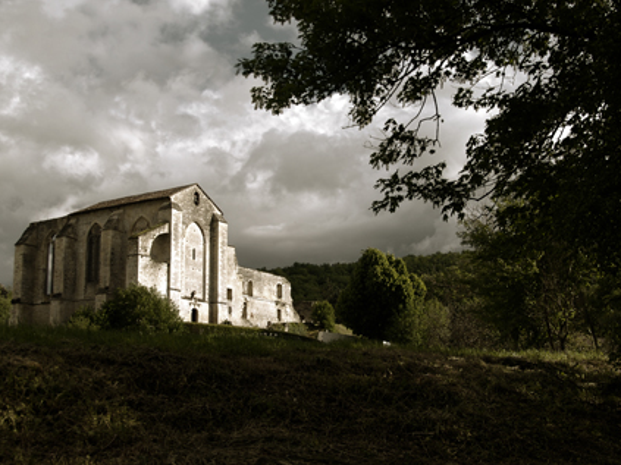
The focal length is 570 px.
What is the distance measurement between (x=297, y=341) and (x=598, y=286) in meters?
12.7

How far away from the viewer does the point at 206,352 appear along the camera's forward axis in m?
8.02

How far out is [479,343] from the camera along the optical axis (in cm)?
2781

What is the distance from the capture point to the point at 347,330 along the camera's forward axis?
160 feet

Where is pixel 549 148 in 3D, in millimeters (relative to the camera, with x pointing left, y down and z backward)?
(-3626, -1267, -8409)

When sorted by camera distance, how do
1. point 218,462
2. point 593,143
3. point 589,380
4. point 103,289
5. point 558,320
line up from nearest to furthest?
point 218,462
point 593,143
point 589,380
point 558,320
point 103,289

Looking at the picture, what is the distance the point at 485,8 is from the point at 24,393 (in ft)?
24.7

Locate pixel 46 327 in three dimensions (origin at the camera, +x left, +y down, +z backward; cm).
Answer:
(439, 159, -989)

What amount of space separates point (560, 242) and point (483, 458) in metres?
3.76

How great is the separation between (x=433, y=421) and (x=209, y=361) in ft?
9.70

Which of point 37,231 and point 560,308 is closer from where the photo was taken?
point 560,308

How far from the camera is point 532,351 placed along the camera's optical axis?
1267cm

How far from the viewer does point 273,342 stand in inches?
389

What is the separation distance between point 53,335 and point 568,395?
24.8 ft

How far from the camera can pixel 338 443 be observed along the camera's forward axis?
18.0 ft

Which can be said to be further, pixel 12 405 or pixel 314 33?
pixel 314 33

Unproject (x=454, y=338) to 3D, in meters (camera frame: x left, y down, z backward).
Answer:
(-7.96, 5.84, -31.14)

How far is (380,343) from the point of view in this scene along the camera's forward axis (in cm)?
1128

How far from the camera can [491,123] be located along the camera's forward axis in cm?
840

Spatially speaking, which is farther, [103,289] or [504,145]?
[103,289]

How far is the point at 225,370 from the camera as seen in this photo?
23.5 ft

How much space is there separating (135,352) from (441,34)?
6118 mm

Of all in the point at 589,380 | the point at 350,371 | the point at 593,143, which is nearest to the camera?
the point at 593,143
